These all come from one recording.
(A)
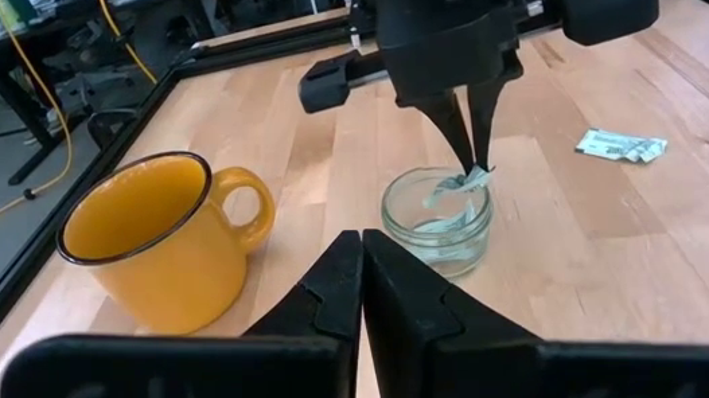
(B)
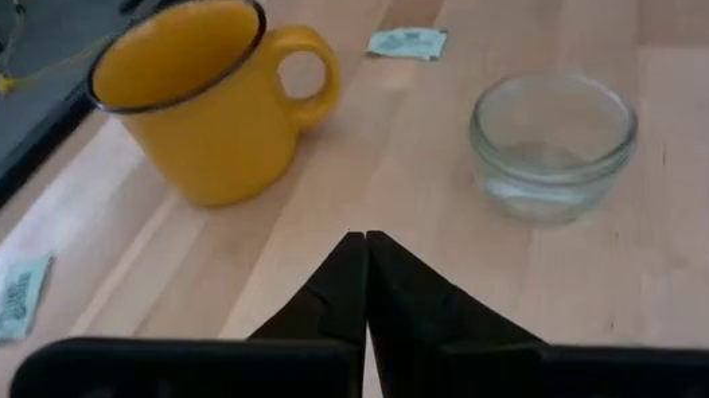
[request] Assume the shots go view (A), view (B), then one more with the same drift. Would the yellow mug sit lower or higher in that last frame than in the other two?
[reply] higher
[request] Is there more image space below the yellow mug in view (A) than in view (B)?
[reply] no
